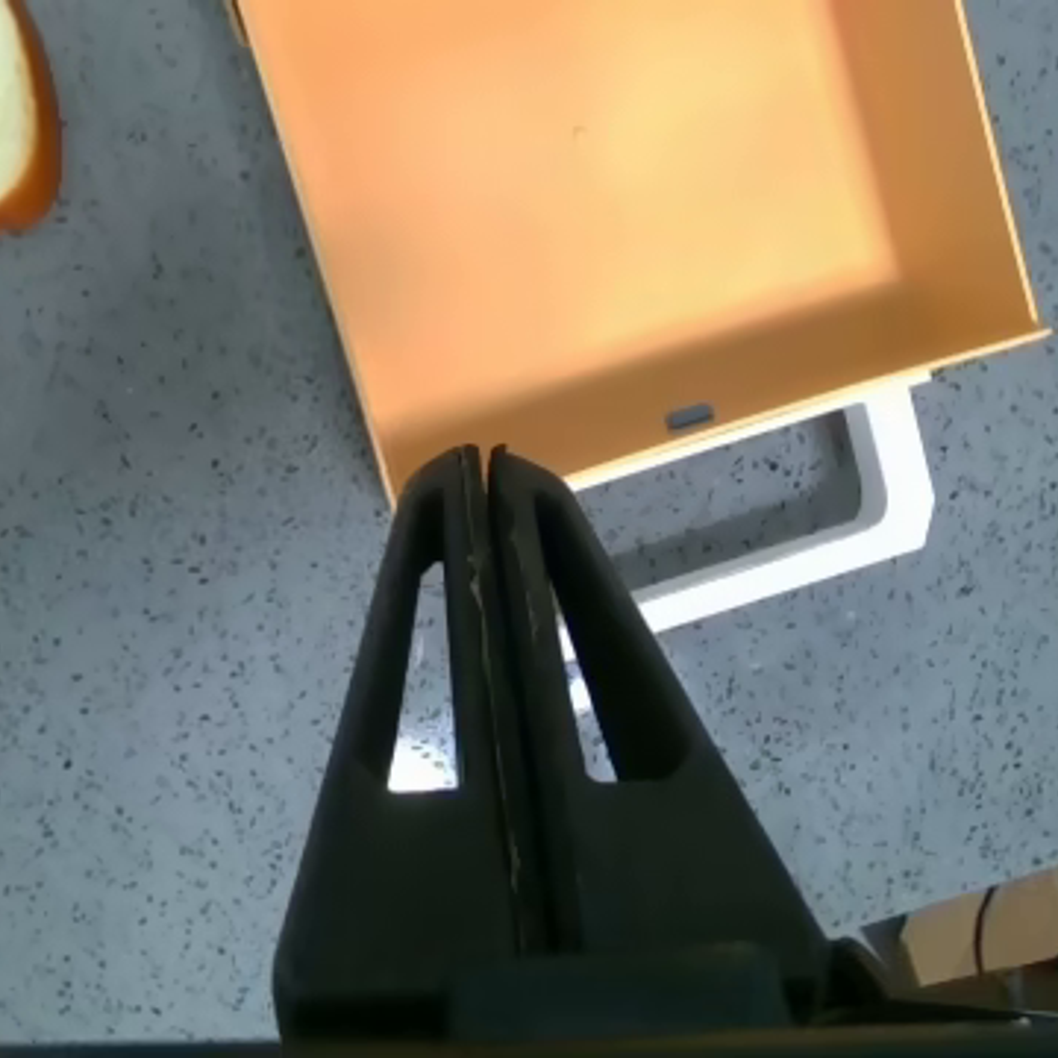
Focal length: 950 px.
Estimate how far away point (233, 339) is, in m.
0.321
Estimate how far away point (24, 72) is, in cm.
29.6
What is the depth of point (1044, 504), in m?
0.335
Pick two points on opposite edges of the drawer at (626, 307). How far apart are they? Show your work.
Real span ~ 21.1 cm
Opposite edges: (330, 307), (1035, 307)
Span in the image = 1035 - 330 = 705 px
